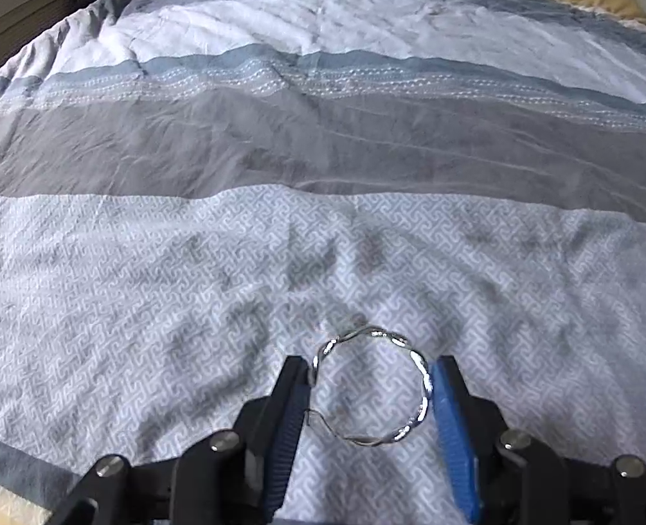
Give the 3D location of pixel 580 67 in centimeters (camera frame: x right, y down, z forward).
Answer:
(35.4, -28.2, 42.1)

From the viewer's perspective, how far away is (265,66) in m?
0.367

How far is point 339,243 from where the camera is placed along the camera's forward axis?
20.6cm

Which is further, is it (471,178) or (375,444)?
(471,178)

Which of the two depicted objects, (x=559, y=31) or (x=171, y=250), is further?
(x=559, y=31)

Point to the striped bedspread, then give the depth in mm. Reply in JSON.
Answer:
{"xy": [313, 139], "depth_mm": 277}

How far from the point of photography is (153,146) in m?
0.287

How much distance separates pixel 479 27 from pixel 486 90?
260 mm

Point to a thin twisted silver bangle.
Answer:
[374,387]

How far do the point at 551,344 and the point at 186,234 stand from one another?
0.671ft

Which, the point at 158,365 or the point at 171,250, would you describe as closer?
the point at 158,365

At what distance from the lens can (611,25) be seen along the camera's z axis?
68.1 cm

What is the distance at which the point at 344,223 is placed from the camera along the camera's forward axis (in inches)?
8.41

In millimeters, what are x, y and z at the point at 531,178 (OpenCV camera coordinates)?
(143, -58, 241)

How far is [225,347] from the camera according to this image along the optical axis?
0.570 feet

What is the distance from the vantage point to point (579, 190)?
0.228m

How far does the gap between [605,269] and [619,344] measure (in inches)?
2.04

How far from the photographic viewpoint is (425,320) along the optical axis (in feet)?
0.580

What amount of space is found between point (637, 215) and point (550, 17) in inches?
25.35
